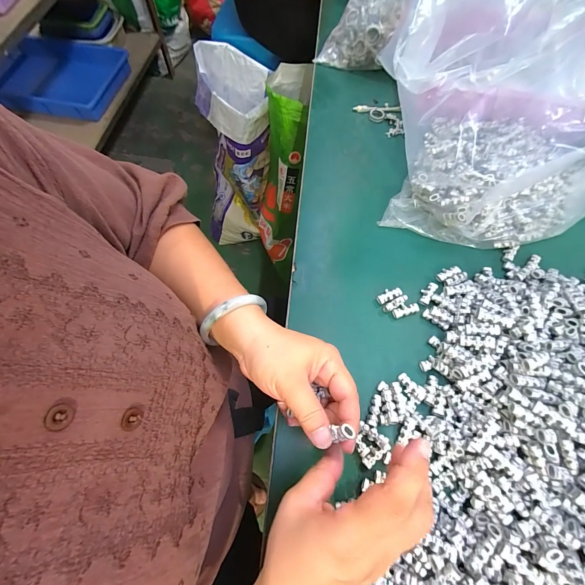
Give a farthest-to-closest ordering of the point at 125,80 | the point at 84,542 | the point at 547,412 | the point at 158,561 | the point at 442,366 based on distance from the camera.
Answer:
the point at 125,80
the point at 442,366
the point at 547,412
the point at 158,561
the point at 84,542

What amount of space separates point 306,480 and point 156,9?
71.43 inches

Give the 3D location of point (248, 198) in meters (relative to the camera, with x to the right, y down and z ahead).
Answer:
(-0.133, -0.284, 0.902)

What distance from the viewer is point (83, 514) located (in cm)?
15.1

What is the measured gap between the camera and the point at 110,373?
6.81 inches

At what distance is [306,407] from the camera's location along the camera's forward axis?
226mm

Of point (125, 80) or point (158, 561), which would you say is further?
point (125, 80)

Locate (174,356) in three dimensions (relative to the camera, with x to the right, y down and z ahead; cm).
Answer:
(-8.4, 4.5, 21.2)

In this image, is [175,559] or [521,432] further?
[521,432]

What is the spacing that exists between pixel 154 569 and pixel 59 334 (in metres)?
0.142

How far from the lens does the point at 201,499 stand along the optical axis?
21.7cm

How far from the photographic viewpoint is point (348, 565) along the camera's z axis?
171 mm

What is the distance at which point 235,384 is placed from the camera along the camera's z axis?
1.277 ft

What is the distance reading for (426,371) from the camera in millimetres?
315

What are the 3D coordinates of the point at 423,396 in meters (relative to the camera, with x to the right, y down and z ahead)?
(0.132, 0.104, 0.298)

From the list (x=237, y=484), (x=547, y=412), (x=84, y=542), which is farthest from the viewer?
(x=237, y=484)

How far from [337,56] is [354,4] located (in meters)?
0.078

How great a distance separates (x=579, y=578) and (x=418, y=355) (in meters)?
0.188

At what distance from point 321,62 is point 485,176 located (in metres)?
0.357

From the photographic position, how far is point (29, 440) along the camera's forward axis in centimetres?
14.1

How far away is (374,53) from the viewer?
0.492 meters

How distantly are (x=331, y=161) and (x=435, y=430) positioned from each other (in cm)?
36.4

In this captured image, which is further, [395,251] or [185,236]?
[395,251]
